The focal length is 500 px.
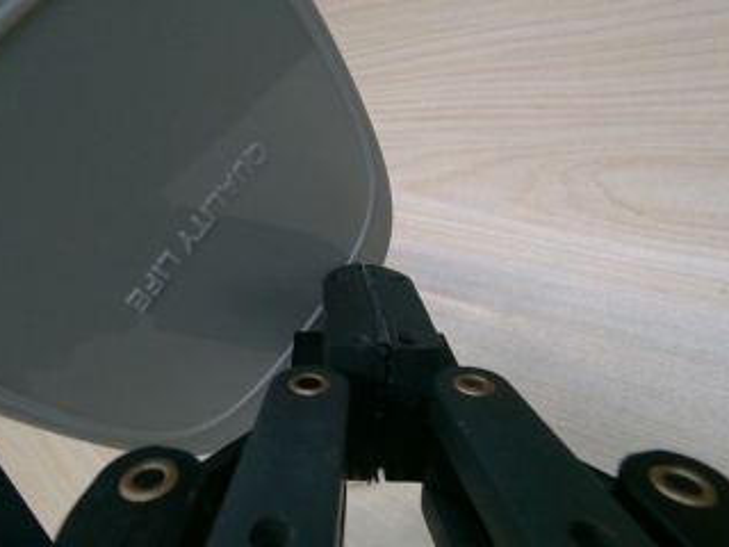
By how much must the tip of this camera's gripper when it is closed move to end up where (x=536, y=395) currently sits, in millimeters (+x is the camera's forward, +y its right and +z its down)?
(69, 62, 35)

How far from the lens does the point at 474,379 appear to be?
7.7cm

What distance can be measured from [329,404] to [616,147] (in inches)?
8.21

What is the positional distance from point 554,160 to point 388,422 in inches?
7.56

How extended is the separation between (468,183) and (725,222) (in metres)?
0.103

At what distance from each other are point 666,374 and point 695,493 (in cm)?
12.6

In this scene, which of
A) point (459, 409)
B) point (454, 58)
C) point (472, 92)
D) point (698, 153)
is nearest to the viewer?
point (459, 409)

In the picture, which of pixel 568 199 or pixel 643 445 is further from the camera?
pixel 568 199

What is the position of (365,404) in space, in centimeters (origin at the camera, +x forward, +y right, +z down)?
(8.2, 0.0, 2.2)

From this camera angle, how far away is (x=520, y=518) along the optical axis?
0.050 meters

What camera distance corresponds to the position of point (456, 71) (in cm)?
30.1

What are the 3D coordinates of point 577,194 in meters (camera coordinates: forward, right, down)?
(0.220, 0.091, -0.034)

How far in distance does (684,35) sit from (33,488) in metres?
0.411

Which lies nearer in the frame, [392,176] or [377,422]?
[377,422]

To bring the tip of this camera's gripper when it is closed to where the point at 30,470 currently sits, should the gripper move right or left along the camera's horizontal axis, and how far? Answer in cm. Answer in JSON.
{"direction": "left", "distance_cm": 19.5}

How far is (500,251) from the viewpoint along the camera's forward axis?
8.69 inches

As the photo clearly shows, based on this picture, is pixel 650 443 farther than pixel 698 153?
No

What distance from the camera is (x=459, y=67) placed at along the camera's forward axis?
0.995 feet

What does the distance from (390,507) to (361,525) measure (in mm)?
13

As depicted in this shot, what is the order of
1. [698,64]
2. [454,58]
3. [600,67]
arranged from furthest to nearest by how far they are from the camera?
[454,58], [600,67], [698,64]

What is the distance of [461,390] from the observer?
74 millimetres

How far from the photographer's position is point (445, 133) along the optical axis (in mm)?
276

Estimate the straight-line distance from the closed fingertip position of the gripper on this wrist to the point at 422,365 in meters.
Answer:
0.036

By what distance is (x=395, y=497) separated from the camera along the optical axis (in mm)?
182

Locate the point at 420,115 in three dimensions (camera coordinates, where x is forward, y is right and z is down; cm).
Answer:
(29.4, 3.2, -9.3)

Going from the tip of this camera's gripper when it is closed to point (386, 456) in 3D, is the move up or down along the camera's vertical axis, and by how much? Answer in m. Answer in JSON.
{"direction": "down", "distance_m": 0.022}

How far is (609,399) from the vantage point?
17.2 cm
